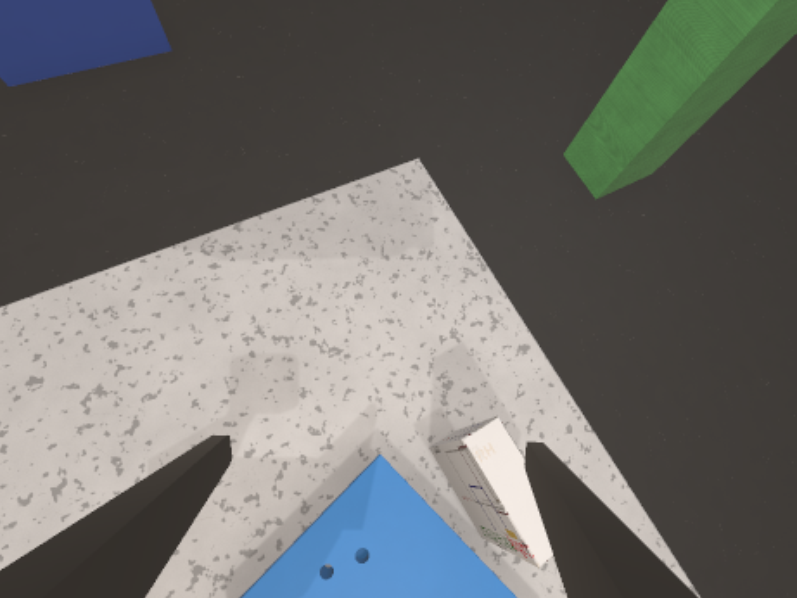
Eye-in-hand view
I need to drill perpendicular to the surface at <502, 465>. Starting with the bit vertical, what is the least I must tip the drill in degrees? 0
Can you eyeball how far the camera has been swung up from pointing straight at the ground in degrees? 24
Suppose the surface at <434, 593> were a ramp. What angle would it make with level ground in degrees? 0
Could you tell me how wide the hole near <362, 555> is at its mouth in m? 0.01
